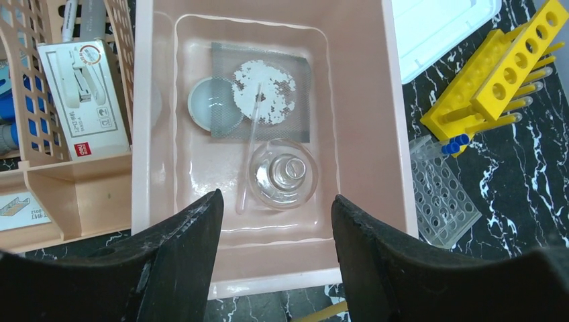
whats closer to the camera the spot at x=372, y=285 or the spot at x=21, y=131
Answer in JSON.
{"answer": "spot at x=372, y=285"}
Tell me the distance from the viewpoint to the spot at x=145, y=82. Answer in inches. Answer in JSON.
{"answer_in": 7.7}
camera to the spot at x=200, y=32 distance pls
Answer in inches. Answer in JSON.
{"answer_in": 13.4}
Compute the depth of the spot at x=284, y=21 in camera coordinates. Answer in inches. Answer in JSON.
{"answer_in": 13.4}
